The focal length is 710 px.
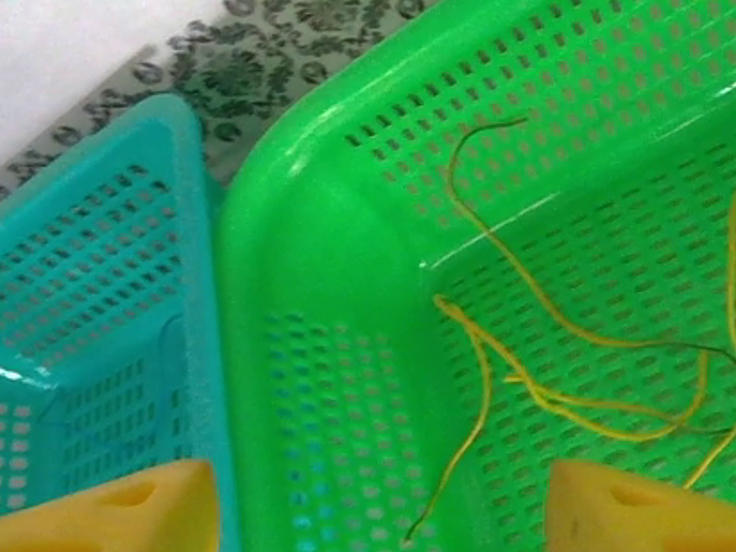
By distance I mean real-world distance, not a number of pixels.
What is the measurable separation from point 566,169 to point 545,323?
0.064 m

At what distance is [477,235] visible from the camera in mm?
306

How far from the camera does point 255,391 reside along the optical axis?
9.33 inches

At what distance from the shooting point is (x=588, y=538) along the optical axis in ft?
0.261

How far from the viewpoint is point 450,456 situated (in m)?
0.282

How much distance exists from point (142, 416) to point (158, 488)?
333mm

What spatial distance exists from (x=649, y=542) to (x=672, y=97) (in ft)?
0.772

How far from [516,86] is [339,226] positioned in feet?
0.290

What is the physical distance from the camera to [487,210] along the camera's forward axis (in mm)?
298

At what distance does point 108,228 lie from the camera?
1.161 ft

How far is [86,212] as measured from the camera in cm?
34.4

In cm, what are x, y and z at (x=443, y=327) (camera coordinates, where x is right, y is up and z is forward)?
(3.3, -2.2, 30.7)

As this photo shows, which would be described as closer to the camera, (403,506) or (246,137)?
(403,506)

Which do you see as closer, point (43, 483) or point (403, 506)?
point (403, 506)

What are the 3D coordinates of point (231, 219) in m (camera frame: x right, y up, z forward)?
(-0.051, 0.021, 0.264)

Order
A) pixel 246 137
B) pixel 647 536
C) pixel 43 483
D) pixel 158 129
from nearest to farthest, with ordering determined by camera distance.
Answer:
pixel 647 536, pixel 158 129, pixel 246 137, pixel 43 483

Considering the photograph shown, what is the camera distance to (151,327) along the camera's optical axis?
0.408 m

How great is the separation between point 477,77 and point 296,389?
129mm

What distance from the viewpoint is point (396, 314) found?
307mm

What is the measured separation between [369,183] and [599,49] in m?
0.099

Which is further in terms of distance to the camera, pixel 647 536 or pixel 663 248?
pixel 663 248

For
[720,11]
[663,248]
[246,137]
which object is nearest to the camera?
[720,11]

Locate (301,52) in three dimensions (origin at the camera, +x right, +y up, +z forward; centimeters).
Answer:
(-3.3, 11.1, 34.5)
